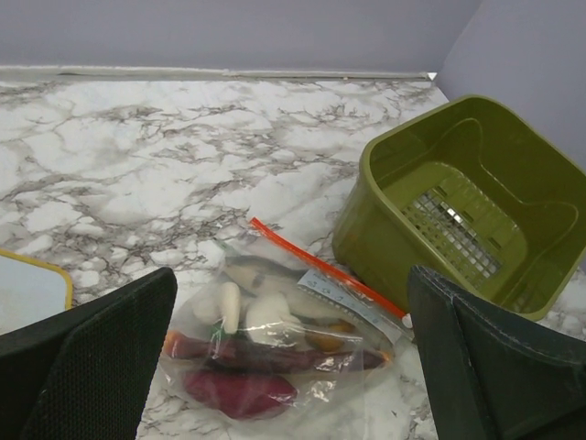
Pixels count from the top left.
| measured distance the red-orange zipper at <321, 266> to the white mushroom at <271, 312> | 13 cm |
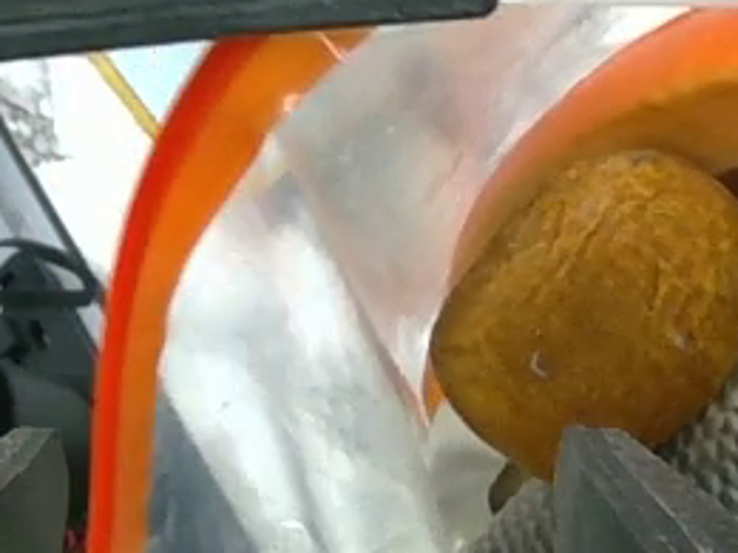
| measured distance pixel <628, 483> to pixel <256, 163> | 7 cm |
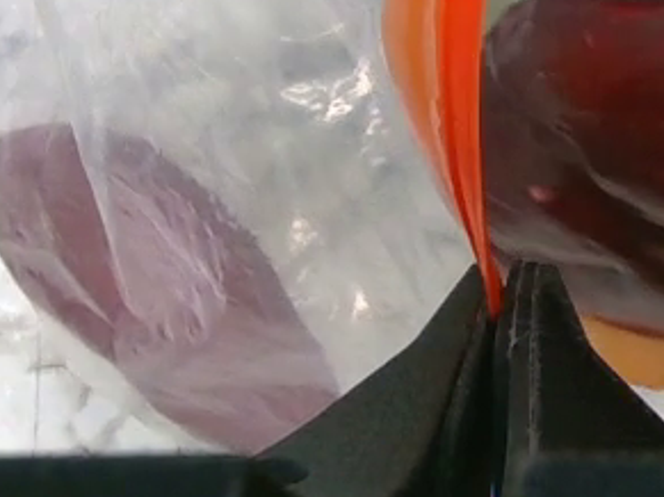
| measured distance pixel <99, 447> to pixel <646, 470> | 30 cm |
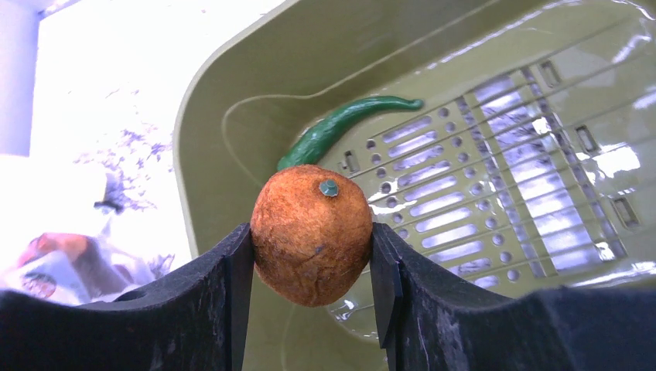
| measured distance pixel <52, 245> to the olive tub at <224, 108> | 20 cm |
